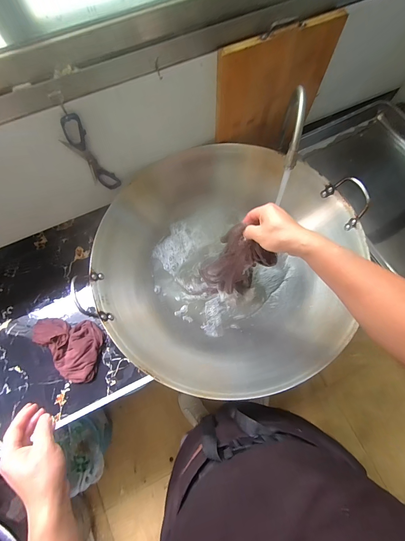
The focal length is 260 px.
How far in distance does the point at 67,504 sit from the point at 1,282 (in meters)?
0.567

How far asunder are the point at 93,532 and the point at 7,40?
1.504 metres

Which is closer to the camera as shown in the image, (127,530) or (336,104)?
(336,104)

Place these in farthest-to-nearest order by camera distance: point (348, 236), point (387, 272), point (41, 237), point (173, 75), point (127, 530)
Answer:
point (127, 530) → point (41, 237) → point (348, 236) → point (173, 75) → point (387, 272)

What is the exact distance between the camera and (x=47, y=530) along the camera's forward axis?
314mm

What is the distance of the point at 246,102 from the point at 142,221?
1.215 ft

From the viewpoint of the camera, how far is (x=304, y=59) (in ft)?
1.789

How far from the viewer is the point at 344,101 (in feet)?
2.557

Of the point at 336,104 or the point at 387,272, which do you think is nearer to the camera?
the point at 387,272

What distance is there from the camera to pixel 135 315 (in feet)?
1.988

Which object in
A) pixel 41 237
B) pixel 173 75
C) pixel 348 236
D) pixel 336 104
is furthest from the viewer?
pixel 336 104

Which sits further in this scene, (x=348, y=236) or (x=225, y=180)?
(x=225, y=180)

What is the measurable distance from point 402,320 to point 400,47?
812 millimetres

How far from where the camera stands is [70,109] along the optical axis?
17.65 inches

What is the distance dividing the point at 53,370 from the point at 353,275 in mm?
692

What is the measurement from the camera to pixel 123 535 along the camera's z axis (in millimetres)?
1049

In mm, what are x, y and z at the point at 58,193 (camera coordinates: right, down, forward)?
(-469, -250, 865)

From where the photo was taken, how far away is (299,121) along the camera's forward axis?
0.520m

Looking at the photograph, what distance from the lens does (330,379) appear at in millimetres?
1244

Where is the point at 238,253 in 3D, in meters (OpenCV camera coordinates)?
(0.068, -0.033, 0.506)

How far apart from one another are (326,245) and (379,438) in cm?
119.9

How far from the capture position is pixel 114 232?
2.091ft

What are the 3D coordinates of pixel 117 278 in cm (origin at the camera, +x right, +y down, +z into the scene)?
(-19.9, 1.8, 61.9)
